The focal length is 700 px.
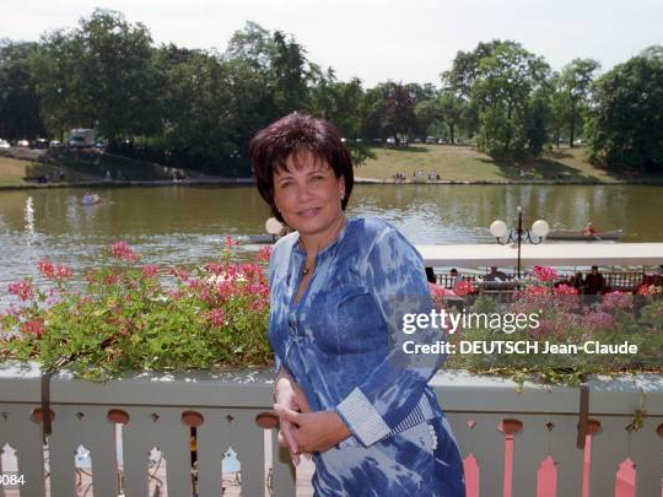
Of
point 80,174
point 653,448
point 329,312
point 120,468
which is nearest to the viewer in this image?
point 329,312

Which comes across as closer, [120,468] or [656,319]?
[656,319]

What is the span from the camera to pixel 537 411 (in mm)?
2351

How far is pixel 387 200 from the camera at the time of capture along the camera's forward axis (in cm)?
4563

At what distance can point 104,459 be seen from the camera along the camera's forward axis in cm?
253

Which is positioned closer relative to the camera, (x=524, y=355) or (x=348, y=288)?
(x=348, y=288)

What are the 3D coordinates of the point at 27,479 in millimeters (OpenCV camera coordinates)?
(-1109, 843, 2549)

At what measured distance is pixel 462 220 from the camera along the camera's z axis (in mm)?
36204

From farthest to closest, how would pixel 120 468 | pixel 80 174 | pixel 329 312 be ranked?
pixel 80 174 > pixel 120 468 > pixel 329 312

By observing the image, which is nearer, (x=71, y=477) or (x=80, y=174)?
(x=71, y=477)

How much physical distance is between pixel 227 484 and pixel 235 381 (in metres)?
1.12

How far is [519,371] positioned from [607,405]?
295mm

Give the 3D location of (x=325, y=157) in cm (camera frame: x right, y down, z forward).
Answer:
(-1, -24, 183)

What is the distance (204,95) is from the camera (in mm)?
58060

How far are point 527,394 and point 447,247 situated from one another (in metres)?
12.6

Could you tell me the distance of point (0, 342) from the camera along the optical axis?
110 inches

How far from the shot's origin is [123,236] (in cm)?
3087

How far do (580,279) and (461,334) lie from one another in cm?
1142

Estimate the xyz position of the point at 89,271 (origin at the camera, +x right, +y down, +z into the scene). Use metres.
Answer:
(-1.16, 0.11, 3.35)

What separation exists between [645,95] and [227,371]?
64.6 meters

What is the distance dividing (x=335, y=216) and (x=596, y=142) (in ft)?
212

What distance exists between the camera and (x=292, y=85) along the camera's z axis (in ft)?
196

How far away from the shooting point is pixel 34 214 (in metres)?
37.7
